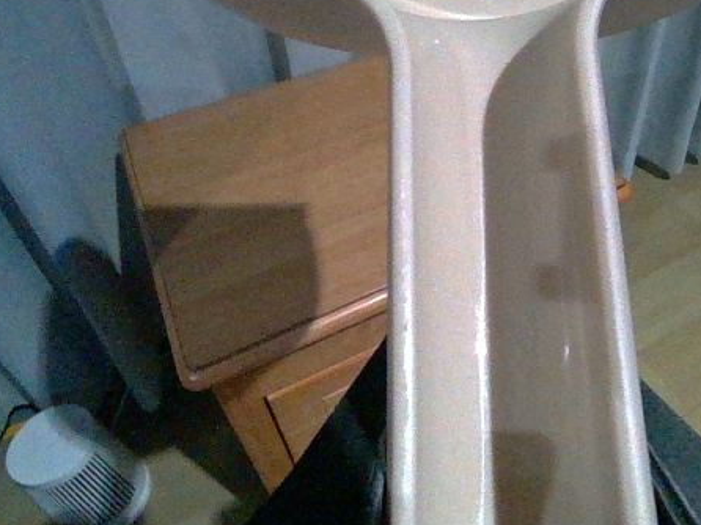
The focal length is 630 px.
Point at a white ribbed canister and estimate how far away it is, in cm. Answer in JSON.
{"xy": [73, 472], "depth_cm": 78.4}
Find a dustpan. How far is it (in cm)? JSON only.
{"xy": [508, 299], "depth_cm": 9.0}
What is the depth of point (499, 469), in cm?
8.3
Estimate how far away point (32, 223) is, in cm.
73.9
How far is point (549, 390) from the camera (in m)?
0.079
